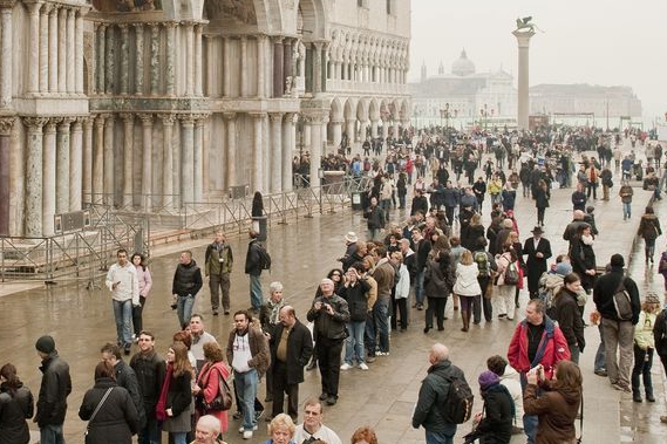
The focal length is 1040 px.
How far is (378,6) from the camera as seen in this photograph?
256 feet

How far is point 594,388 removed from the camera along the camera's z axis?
13.8 m

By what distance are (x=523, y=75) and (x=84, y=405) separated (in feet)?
225

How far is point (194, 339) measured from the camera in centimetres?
1038

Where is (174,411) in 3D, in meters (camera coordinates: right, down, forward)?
(-1.47, 1.74, 9.65)

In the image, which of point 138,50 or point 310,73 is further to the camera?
point 310,73

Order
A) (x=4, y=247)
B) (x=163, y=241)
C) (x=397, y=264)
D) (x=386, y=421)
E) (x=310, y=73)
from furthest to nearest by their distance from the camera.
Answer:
1. (x=310, y=73)
2. (x=163, y=241)
3. (x=4, y=247)
4. (x=397, y=264)
5. (x=386, y=421)

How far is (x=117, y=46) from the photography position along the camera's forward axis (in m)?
29.4

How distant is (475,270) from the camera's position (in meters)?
17.7

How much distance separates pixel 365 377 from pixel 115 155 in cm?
1758

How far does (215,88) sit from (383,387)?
70.9ft

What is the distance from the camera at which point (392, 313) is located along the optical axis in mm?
18171

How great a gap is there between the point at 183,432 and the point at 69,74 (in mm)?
15264

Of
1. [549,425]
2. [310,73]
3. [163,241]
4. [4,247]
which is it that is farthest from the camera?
[310,73]

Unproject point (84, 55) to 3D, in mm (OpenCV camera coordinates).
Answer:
(-7082, -4736, 28992)

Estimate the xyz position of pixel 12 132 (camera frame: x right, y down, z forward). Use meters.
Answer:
(-6.94, -1.91, 21.92)

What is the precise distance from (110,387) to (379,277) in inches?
285

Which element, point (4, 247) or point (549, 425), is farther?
point (4, 247)

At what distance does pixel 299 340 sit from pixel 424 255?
7.12 metres

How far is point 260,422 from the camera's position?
40.4 feet

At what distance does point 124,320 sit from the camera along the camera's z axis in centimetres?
1543

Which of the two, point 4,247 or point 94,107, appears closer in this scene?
point 4,247

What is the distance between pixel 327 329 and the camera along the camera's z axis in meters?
12.5
